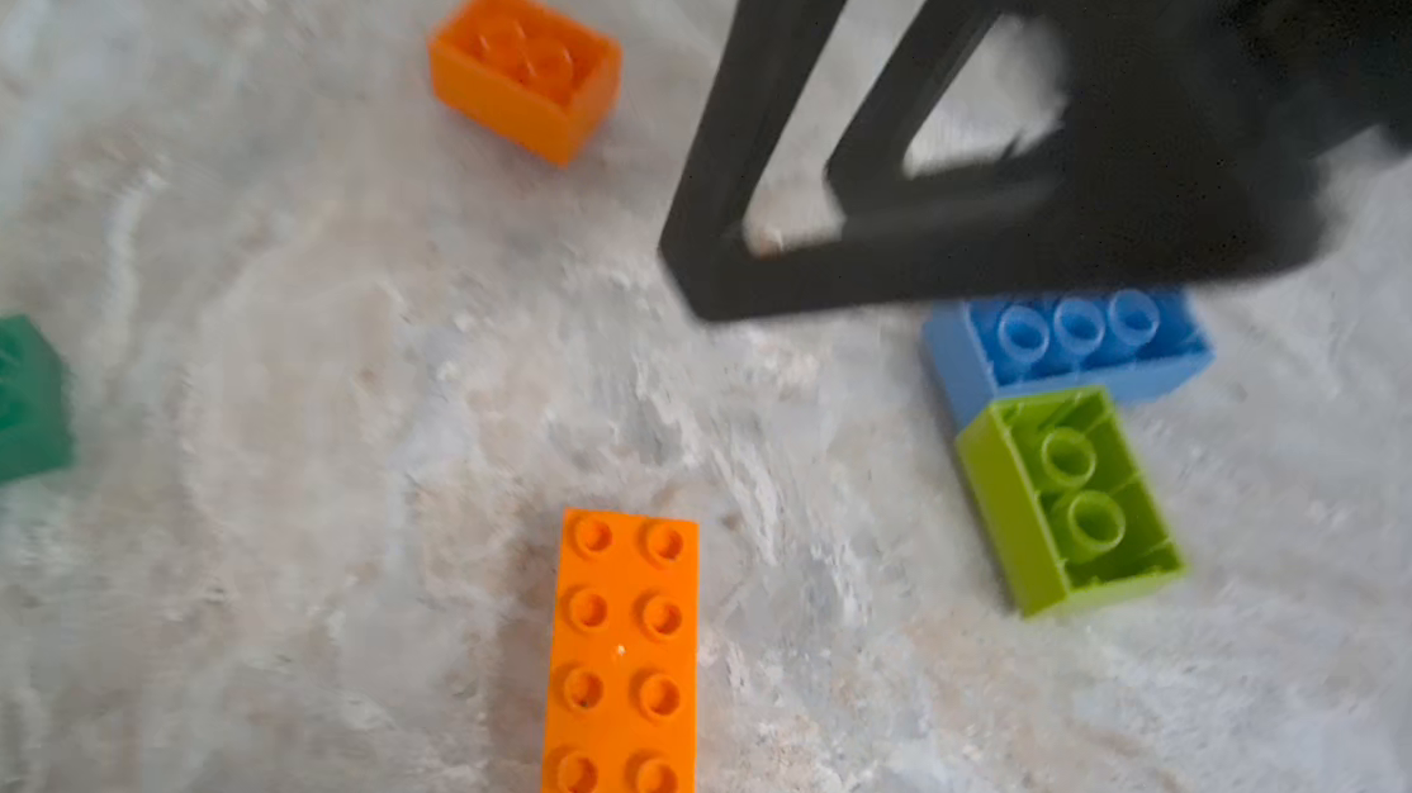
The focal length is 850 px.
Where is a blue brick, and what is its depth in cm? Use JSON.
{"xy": [1013, 346], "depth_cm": 22.5}
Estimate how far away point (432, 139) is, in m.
0.26
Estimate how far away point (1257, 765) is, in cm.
20.0
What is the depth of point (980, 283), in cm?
10.4
